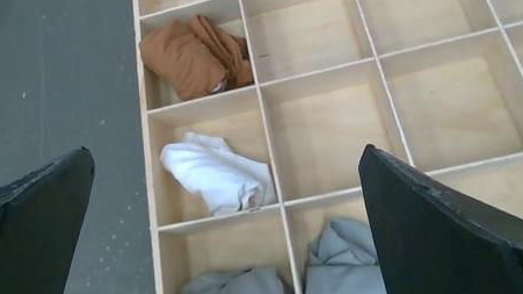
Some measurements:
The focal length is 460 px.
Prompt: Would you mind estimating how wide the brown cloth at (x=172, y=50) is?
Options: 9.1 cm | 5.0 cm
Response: 5.0 cm

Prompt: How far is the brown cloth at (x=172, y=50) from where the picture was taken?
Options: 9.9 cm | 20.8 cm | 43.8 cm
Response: 43.8 cm

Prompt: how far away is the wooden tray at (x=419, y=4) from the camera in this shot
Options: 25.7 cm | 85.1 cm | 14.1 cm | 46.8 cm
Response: 46.8 cm

